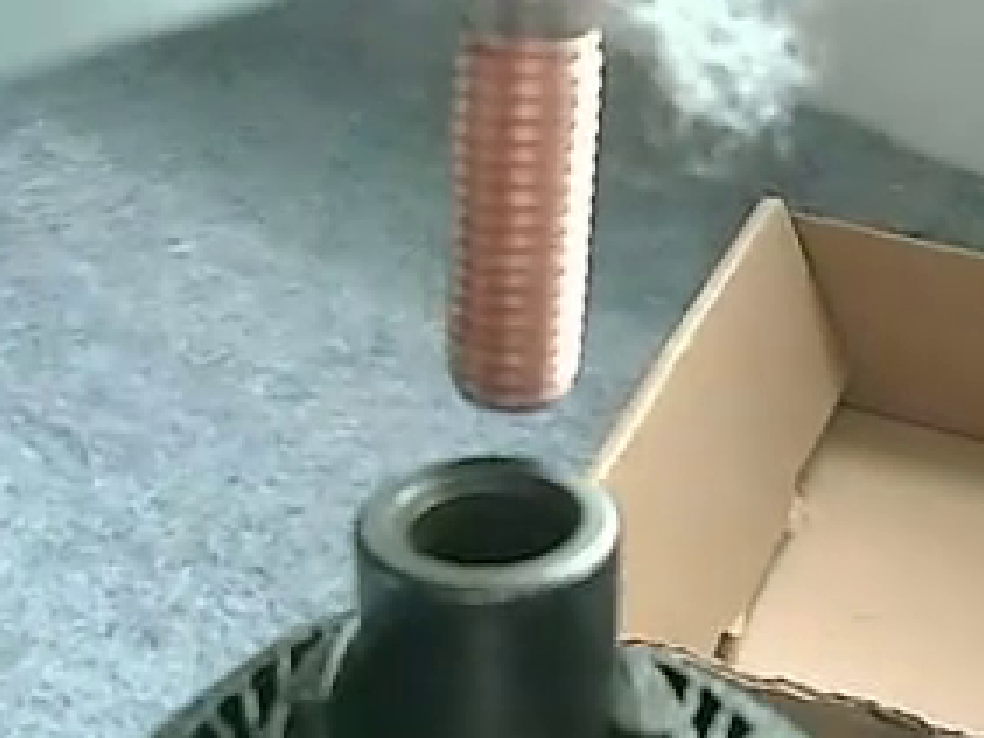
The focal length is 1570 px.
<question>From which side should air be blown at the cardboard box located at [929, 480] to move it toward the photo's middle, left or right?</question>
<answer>right</answer>
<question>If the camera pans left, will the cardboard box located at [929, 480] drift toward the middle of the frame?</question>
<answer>no</answer>
